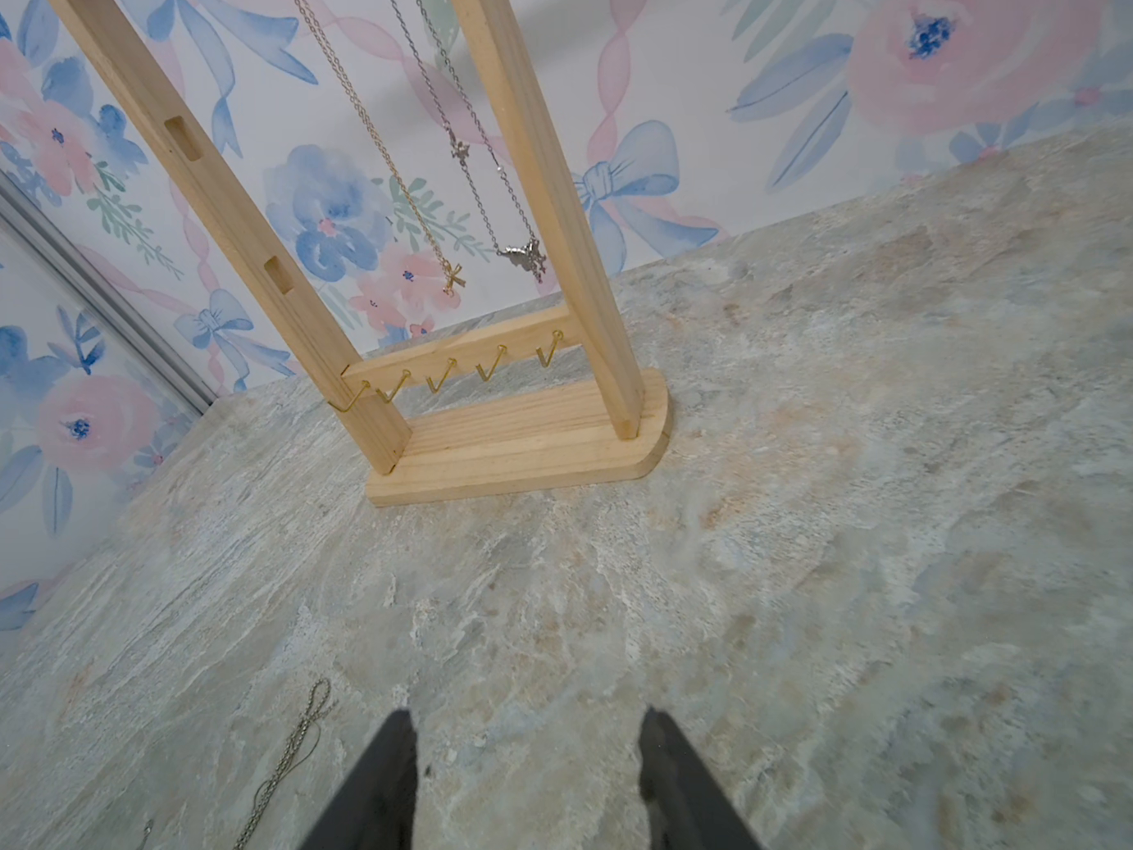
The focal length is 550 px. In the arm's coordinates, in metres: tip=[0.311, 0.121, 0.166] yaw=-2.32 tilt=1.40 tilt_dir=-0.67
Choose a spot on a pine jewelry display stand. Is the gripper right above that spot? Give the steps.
Pine jewelry display stand: at (584, 432)
Spot straight below the gripper: below the image
Gap right in the image ≈ -0.032 m
Gap up in the image ≈ 0.256 m
Image right, in the arm's axes = (cos(yaw), sin(yaw)) = (cos(-2.32), sin(-2.32)) = (-0.681, -0.732)
Image up, in the arm's axes = (-sin(yaw), cos(yaw)) = (0.732, -0.681)
Move = gap right × image right + gap up × image up = -0.032 × (-0.681, -0.732) + 0.256 × (0.732, -0.681) = (0.209, -0.151) m
Goal = tip + move = (0.311, 0.121) + (0.209, -0.151) = (0.520, -0.030) m
Distance to move = √(0.209² + (-0.151)²) = 0.258 m
Lined up (within 0.02 m)? 0.258 ≥ 0.02, so no
